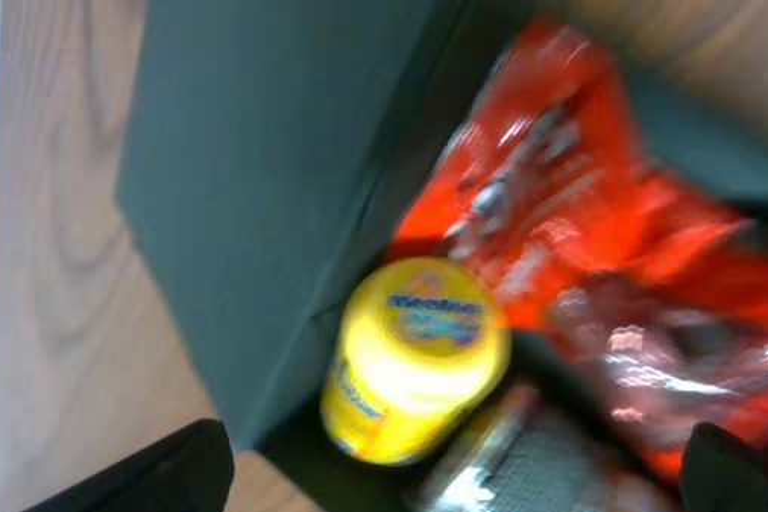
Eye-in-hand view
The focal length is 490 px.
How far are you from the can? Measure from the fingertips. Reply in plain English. Close to 3.0 inches.
